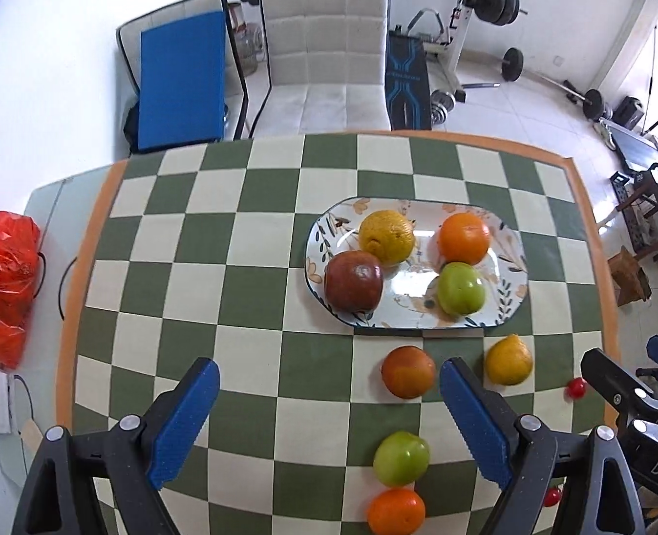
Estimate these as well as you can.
Of the point at (x=120, y=454) and the point at (x=446, y=68), the one sitting further away is the point at (x=446, y=68).
The scene depth at the point at (x=477, y=168) is 41.1 cm.
In the comparison between the point at (x=263, y=528) and the point at (x=337, y=138), the closer to the camera is the point at (x=263, y=528).
As far as I can tell, the point at (x=485, y=160) is 41.7 cm from the camera.
The estimated distance from the point at (x=477, y=168) to the point at (x=485, y=160) is 3.1 cm.
The camera is separated from the point at (x=456, y=273) by 29.8 cm.
The point at (x=446, y=68) and the point at (x=337, y=138) are 181.5 cm apart.
